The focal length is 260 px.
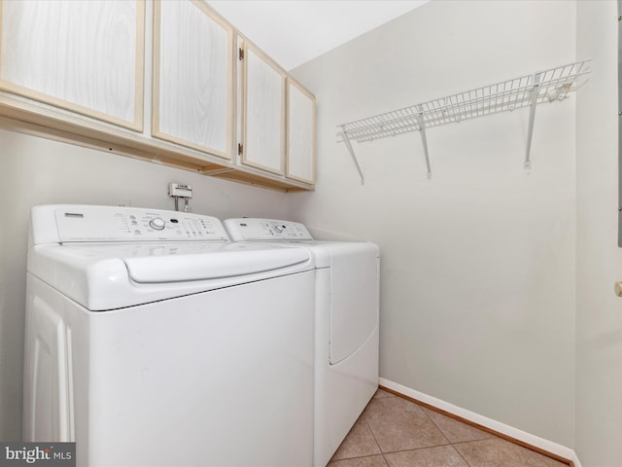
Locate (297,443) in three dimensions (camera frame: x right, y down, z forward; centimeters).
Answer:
(-5, 80, 98)

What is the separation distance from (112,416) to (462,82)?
2.08 meters

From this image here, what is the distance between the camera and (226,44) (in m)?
1.41

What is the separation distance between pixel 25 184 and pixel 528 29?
8.08ft

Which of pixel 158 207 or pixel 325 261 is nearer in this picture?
pixel 325 261

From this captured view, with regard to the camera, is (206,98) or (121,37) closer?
(121,37)

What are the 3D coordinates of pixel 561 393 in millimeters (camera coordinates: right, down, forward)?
(1224, 782, 1254)

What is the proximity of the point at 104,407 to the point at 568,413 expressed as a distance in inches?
73.9

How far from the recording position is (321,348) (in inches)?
42.9

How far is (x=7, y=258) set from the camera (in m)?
1.00

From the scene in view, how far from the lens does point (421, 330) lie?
1.65m

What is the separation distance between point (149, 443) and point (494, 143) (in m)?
1.87

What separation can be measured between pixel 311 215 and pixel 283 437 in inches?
61.7

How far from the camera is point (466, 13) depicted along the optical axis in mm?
1507

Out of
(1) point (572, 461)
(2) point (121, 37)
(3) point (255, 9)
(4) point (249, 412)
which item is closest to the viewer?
(4) point (249, 412)

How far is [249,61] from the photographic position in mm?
1554

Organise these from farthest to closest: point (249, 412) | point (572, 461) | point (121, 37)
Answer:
point (572, 461) > point (121, 37) > point (249, 412)

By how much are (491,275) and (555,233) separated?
1.14 feet

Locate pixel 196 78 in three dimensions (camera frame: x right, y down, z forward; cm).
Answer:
(-57, -77, 128)

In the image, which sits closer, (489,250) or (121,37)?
(121,37)

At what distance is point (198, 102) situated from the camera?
4.25 ft

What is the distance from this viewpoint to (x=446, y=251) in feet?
5.12

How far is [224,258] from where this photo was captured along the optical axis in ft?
2.29
